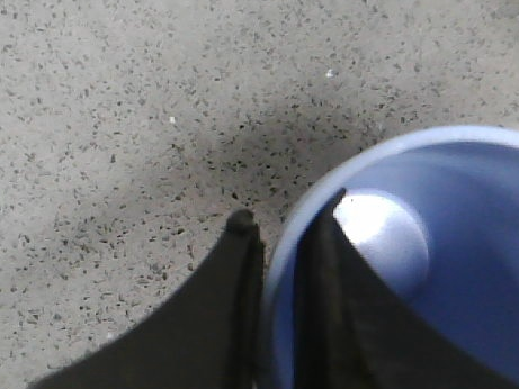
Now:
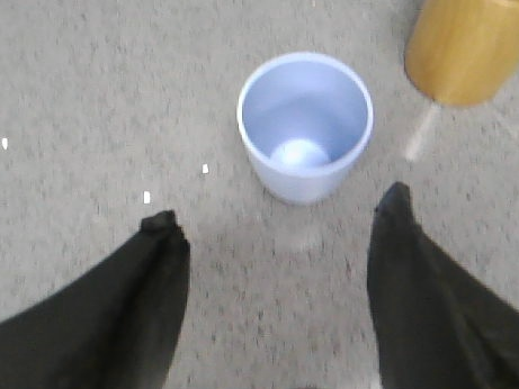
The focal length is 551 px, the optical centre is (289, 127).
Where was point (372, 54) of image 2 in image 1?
[473, 28]
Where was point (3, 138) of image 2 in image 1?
out of view
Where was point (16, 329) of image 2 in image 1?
on the gripper
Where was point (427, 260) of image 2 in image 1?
on the gripper
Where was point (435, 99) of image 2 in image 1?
out of view
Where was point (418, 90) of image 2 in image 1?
out of view
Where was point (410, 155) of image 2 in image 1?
out of view
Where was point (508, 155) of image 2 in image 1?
out of view
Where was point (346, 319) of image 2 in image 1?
out of view
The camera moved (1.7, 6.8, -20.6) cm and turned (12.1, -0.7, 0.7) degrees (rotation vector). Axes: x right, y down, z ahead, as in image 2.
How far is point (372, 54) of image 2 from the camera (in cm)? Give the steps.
In image 1: (473, 28)
Lens distortion: small
Corrected for the turn = (473, 28) rotated by (-12.1, 0.7, -0.7) degrees = (477, 143)
Disparity in x = 477 - 372 = 105 px
Pixels from centre = 477 - 289 = 188 px
Depth = (focal length * move right - pixels from centre * move ahead) / disparity = (551 * 1.7 - 188 * (-20.6)) / 105 = (936.7 - (-3872.8)) / 105 = 4809.5 / 105 = 45.8 cm
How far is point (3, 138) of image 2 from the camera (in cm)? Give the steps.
In image 1: out of view, so can't triangulate
Depth: about 42.5 cm
